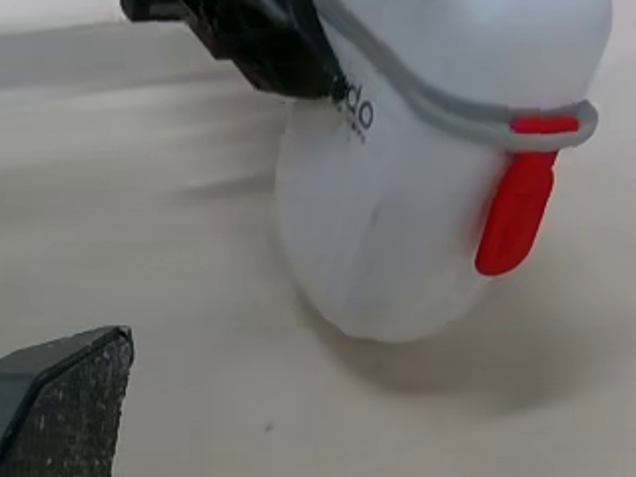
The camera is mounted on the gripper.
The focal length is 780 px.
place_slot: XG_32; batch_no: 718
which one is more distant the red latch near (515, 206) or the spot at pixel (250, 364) The spot at pixel (250, 364) lies farther out.
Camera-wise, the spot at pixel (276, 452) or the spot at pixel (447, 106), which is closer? I'd say the spot at pixel (447, 106).
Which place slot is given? XG_32
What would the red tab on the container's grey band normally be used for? It looks like a latch or clip for fastening and opening the container.
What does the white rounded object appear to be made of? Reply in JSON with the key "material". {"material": "plastic"}
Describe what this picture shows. A close-up of a white rounded container with a grey band and a red tab, next to dark gripper fingers above a pale surface.
